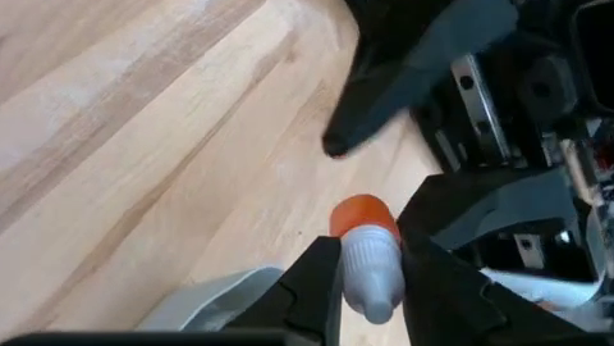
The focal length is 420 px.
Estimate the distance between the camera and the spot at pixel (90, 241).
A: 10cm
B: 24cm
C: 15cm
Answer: B
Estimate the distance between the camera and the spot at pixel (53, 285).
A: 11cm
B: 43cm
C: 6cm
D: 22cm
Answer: D
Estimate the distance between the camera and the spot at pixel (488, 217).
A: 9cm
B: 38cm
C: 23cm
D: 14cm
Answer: D
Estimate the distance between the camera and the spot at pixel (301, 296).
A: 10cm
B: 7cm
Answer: B
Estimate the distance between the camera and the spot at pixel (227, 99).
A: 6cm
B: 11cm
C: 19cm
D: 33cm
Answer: D
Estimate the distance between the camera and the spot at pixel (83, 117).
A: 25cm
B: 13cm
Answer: A
